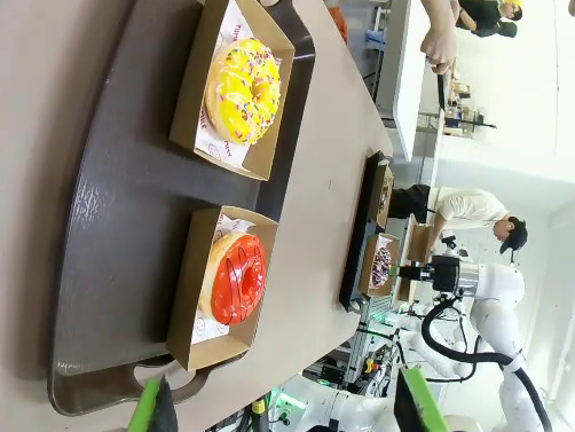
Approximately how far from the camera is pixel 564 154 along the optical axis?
11.645 feet

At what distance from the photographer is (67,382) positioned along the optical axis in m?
0.246

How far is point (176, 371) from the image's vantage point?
36.7cm

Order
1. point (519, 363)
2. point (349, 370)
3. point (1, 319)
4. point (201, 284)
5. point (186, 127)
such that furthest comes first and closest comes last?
point (349, 370) > point (519, 363) > point (201, 284) > point (186, 127) > point (1, 319)

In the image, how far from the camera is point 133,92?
27.9 centimetres

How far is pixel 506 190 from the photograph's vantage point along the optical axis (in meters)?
4.075

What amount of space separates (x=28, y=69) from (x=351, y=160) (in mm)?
726

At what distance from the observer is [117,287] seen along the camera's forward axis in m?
0.293

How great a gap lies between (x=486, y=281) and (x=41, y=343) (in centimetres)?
93.9

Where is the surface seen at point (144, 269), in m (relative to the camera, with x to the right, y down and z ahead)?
(-0.116, 0.042, 0.321)

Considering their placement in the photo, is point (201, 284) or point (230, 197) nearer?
point (201, 284)

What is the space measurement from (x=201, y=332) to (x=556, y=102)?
4.449 metres

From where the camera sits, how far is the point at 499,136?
12.763 feet

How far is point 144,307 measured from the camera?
12.84 inches

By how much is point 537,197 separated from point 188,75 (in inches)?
180.31

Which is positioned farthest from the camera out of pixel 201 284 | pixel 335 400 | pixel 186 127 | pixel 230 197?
pixel 335 400

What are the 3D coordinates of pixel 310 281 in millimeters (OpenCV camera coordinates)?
(42, 118, 743)

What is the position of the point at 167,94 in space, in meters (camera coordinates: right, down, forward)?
(-0.095, -0.098, 0.313)

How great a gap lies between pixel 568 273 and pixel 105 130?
14.241 feet

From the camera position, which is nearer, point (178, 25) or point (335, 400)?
point (178, 25)

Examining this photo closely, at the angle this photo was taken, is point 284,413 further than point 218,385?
Yes

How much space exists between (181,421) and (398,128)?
1249mm

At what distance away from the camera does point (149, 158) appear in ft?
1.008
